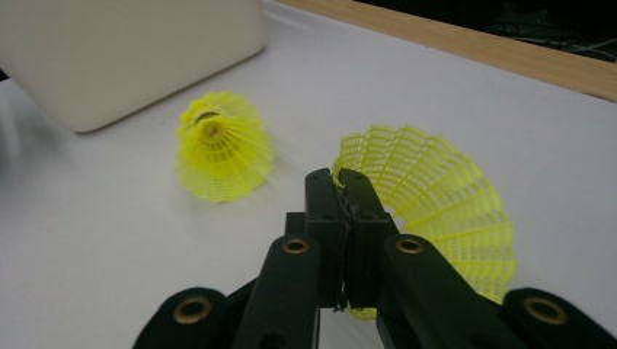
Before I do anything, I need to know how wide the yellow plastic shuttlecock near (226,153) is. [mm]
67 mm
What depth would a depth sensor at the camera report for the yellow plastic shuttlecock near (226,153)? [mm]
249 mm
